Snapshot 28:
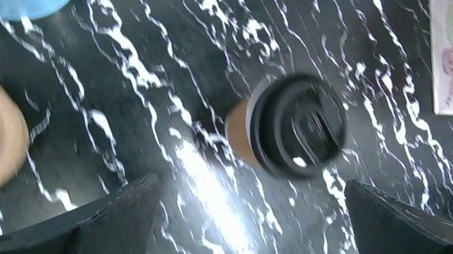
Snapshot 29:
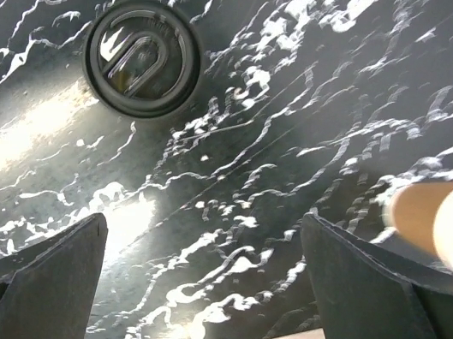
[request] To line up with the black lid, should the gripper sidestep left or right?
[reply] Left
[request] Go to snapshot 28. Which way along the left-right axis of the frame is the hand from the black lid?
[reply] Left
